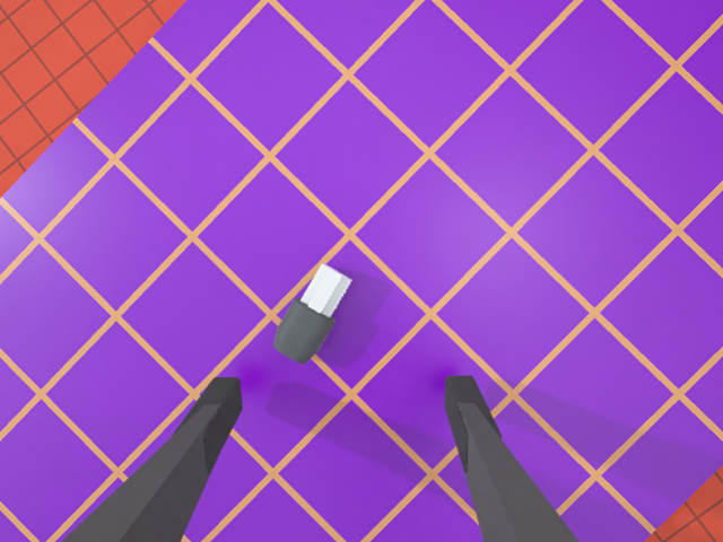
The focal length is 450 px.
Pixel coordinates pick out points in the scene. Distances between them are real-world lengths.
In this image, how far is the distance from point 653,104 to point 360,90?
0.10 meters

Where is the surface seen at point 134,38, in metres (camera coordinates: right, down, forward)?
(-0.086, -0.088, 0.168)

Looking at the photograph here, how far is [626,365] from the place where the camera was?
0.522ft

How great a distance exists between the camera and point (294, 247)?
163 millimetres

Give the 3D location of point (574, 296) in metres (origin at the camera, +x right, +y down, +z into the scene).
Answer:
(0.076, 0.009, 0.160)

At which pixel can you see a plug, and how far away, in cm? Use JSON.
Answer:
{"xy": [311, 316], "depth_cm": 15.0}

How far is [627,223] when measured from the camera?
15.9 centimetres

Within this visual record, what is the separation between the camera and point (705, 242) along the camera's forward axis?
0.16 m

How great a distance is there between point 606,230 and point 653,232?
17mm

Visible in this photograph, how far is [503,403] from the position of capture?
0.527 ft

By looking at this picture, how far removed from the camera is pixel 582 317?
160 mm

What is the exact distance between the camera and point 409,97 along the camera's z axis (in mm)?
162

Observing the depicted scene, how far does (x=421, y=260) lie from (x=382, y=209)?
0.02 meters

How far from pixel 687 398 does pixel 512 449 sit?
0.211 feet

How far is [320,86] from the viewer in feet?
0.53
